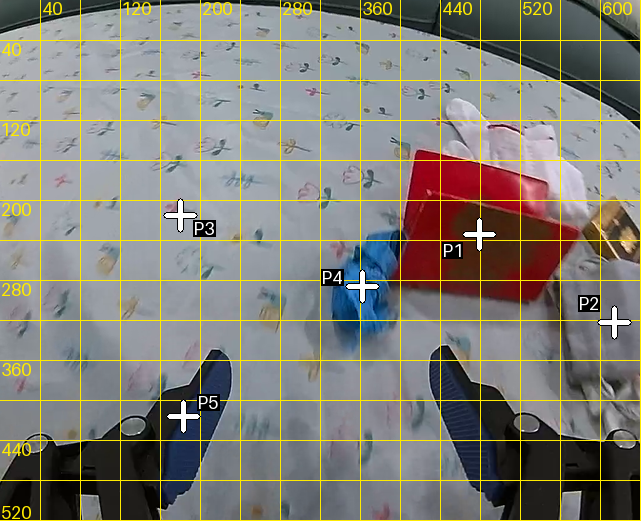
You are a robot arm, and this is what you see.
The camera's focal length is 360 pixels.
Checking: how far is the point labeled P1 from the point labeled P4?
Close to 6.0 centimetres.

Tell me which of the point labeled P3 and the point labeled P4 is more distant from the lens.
The point labeled P3, it's more distant.

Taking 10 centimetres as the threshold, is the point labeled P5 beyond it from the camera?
no

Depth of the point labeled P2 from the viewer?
Around 15.6 centimetres.

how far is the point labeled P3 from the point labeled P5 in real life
Close to 13.9 centimetres.

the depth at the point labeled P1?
Approximately 15.8 centimetres.

